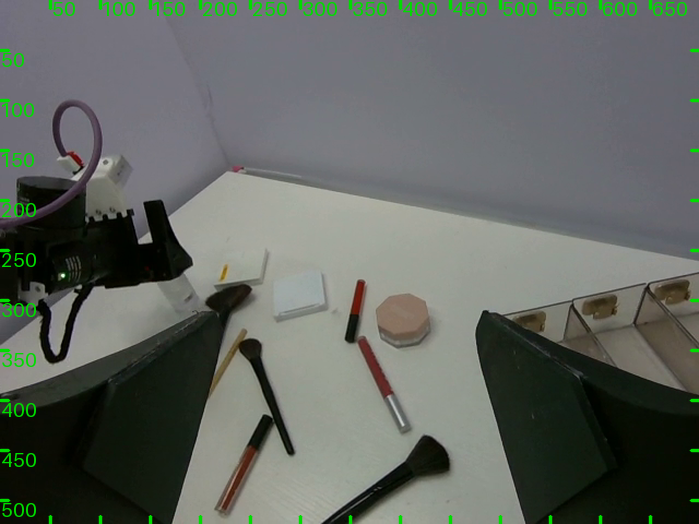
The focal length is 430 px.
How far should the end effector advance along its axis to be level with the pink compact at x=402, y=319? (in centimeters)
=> 20.6
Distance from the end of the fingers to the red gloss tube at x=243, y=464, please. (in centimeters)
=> 36.3
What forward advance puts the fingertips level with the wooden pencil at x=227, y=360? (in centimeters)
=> 18.4
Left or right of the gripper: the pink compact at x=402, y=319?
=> right
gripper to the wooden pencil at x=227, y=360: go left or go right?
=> left
